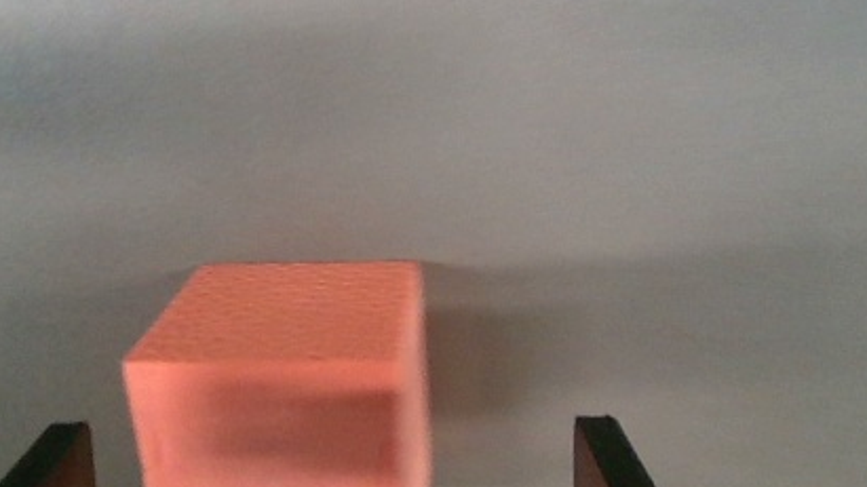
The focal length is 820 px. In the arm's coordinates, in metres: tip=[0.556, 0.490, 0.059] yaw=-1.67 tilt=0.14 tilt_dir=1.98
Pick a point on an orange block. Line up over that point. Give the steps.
Orange block: pixel (281, 437)
Spot straight below the gripper: (335, 430)
Offset right in the picture ≈ -0.009 m
Offset up in the picture ≈ 0.003 m
Picture right, in the arm's axes = (cos(yaw), sin(yaw)) = (cos(-1.67), sin(-1.67)) = (-0.099, -0.995)
Picture up, in the arm's axes = (-sin(yaw), cos(yaw)) = (0.995, -0.099)
Move = offset right × picture right + offset up × picture up = -0.009 × (-0.099, -0.995) + 0.003 × (0.995, -0.099) = (0.004, 0.009) m
Goal = tip + move = (0.556, 0.490) + (0.004, 0.009) = (0.560, 0.499) m
Length of the move = √(0.004² + 0.009²) = 0.010 m
Already lined up (within 0.02 m)? 0.010 < 0.02, so yes
